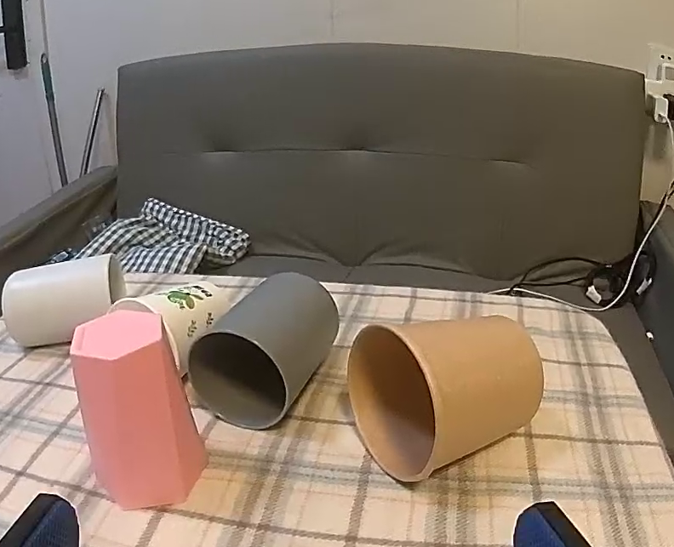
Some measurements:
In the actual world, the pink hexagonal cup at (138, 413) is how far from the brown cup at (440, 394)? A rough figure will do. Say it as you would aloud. fifteen centimetres
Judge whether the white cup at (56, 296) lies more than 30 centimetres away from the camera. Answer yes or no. yes
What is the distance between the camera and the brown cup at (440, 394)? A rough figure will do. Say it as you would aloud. twenty-four centimetres
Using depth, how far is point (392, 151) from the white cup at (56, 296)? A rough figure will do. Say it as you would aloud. seventy-six centimetres
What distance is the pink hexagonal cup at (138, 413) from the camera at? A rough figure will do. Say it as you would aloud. twenty-four centimetres
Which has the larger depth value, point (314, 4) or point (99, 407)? point (314, 4)
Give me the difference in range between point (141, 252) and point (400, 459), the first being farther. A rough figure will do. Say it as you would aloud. sixty-eight centimetres
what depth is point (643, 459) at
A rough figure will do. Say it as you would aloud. twenty-eight centimetres
